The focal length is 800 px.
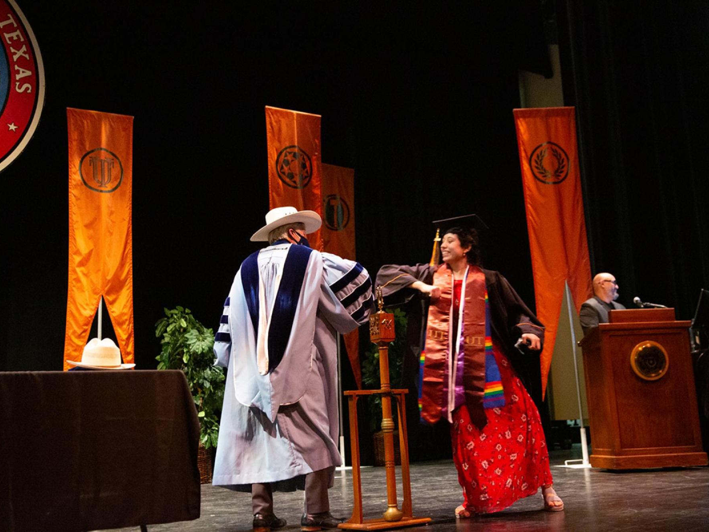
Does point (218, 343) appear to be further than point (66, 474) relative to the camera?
Yes

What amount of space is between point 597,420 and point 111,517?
3697 millimetres

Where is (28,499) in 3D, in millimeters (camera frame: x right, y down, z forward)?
(-1069, 764, 2629)

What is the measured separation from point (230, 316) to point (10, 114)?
369 cm

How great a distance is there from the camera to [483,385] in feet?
11.4

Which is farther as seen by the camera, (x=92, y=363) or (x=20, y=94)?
(x=20, y=94)

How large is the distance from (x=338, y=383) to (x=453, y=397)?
4.27m

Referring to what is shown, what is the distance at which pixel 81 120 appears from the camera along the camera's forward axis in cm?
599

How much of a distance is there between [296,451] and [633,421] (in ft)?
9.32

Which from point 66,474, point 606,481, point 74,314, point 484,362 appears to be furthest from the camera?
point 74,314

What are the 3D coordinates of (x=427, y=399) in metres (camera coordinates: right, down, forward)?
(0.32, 0.59, 3.54)

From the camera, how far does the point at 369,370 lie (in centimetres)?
777

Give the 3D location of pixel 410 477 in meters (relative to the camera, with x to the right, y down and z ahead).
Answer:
(0.43, 1.62, 6.14)

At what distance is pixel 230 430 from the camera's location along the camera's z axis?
3.42 m

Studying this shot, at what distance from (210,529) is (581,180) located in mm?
5836

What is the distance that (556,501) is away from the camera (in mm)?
3481

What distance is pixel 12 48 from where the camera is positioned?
6266 millimetres

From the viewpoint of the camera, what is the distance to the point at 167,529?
11.6 ft

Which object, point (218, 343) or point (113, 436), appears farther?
point (218, 343)

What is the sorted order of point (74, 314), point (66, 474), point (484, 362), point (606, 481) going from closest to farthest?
point (66, 474)
point (484, 362)
point (606, 481)
point (74, 314)

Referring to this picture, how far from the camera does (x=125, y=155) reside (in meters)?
6.14

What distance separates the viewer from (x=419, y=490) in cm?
492

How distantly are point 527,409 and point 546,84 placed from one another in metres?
7.15
